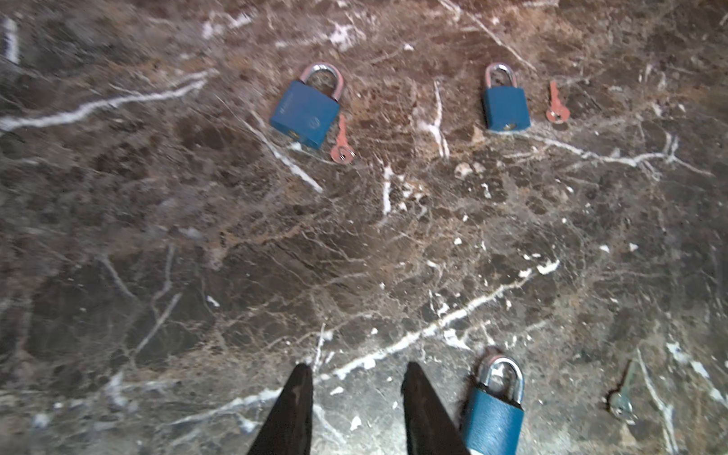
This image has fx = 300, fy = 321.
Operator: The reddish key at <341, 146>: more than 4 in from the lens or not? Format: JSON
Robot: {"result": true}
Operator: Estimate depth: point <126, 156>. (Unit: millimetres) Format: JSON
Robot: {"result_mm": 226}
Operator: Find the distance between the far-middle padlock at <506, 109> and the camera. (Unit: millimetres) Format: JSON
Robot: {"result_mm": 267}
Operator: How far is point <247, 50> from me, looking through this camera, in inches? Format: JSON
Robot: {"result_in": 10.1}
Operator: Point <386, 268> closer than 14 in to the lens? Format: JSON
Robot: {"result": true}
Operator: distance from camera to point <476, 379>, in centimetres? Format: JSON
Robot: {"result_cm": 23.5}
